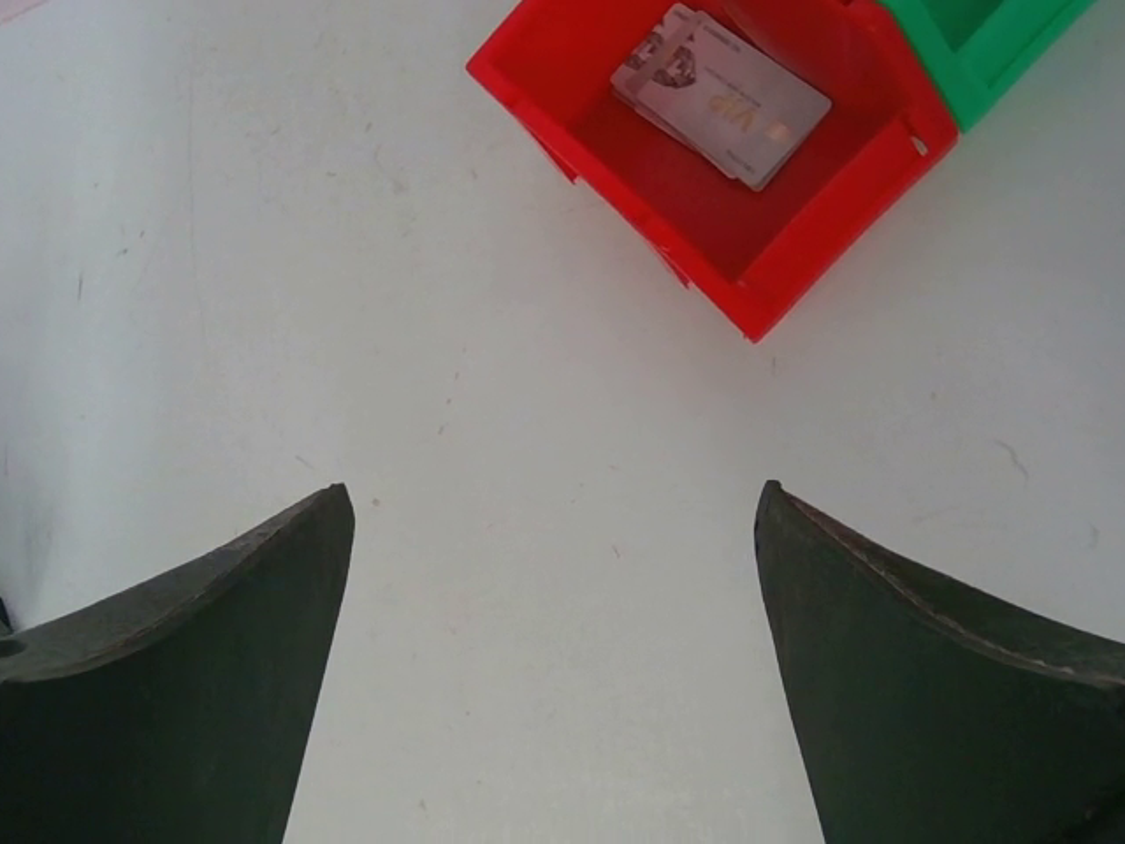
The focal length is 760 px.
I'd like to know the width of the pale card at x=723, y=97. About 58 mm, judging by the image.
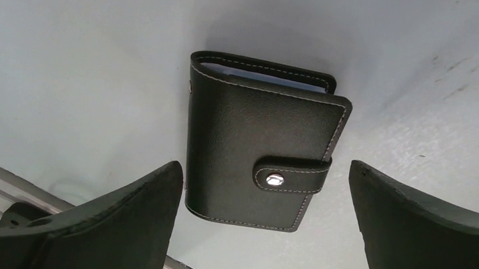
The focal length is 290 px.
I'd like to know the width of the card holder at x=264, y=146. About 77 mm, judging by the image.
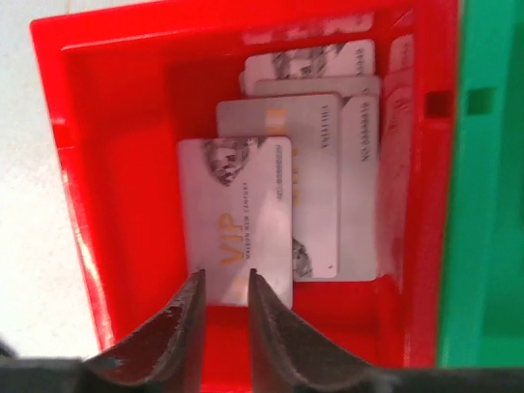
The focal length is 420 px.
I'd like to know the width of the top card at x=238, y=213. About 53 mm, judging by the image.
